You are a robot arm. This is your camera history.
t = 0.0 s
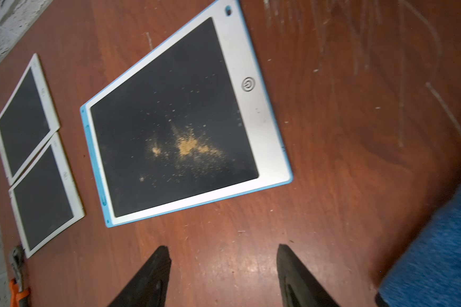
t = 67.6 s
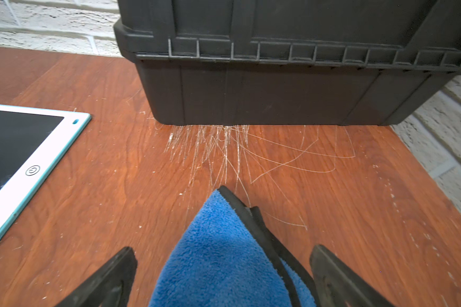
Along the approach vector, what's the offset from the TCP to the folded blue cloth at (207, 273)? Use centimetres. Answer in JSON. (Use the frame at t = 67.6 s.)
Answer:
{"value_cm": 1.9}
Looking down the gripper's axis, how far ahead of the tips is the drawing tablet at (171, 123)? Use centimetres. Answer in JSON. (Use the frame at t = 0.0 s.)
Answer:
{"value_cm": 14.8}
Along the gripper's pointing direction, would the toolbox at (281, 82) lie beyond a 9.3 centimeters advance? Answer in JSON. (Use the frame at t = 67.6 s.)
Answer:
{"value": true}
